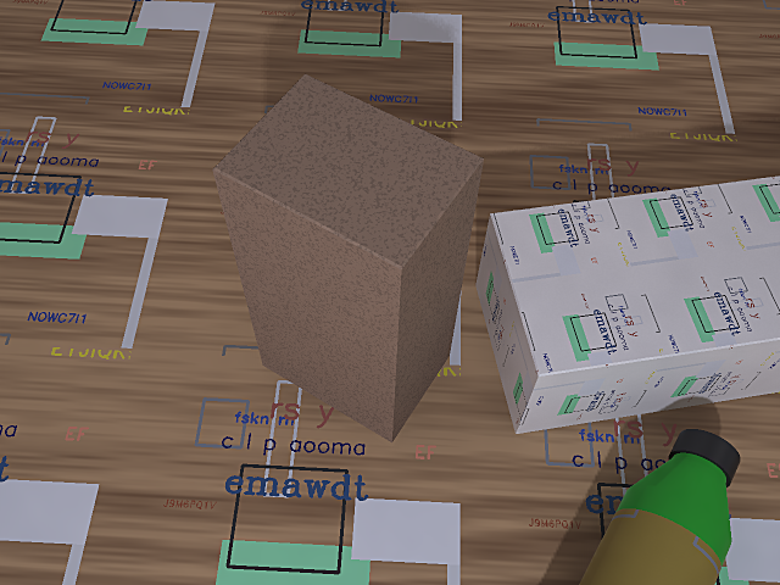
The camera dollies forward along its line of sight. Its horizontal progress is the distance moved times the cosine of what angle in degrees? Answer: About 58°.
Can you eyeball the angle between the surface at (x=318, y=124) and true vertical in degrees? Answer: About 90°.
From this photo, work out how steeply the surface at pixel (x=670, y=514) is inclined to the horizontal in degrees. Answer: About 15°.
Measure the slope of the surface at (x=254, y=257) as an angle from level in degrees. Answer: About 90°.
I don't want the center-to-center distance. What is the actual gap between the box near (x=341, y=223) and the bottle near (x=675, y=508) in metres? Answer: About 0.110 m.
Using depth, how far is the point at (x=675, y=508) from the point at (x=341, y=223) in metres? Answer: About 0.197 m.
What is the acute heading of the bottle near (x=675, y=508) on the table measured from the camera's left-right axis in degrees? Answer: About 57°.
